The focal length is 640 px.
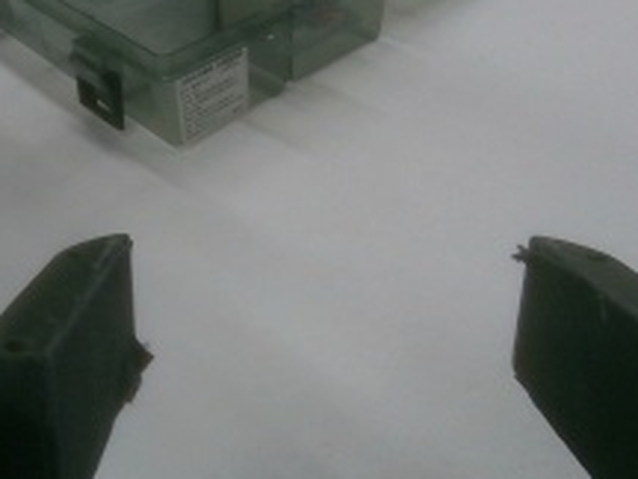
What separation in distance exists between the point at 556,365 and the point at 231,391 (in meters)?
0.111

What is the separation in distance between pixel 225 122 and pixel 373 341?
0.380 feet

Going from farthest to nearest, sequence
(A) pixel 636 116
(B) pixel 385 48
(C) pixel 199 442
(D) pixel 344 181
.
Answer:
1. (B) pixel 385 48
2. (A) pixel 636 116
3. (D) pixel 344 181
4. (C) pixel 199 442

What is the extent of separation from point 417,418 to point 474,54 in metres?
0.191

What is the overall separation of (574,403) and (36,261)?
180 mm

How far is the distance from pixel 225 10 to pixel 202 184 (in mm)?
90

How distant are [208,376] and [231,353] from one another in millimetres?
10

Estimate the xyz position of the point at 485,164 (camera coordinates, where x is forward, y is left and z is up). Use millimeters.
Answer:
(253, -63, 29)

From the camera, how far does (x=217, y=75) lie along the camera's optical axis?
24.2cm

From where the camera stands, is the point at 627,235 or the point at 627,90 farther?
the point at 627,90

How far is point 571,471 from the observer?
0.172m

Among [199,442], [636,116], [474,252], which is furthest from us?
[636,116]

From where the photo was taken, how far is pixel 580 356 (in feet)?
0.283

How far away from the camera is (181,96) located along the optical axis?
0.234 meters

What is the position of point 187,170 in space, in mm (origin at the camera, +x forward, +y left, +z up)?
(246, 51, 27)

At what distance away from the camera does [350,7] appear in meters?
0.283

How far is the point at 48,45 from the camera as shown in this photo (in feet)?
0.923

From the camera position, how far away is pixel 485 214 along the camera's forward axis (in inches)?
9.23

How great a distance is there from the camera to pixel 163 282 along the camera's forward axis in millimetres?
208

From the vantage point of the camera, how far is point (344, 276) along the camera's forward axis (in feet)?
0.699

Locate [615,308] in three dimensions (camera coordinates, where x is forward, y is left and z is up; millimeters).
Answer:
(79, -35, -8)

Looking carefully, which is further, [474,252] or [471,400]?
[474,252]

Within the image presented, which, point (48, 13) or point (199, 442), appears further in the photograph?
point (48, 13)
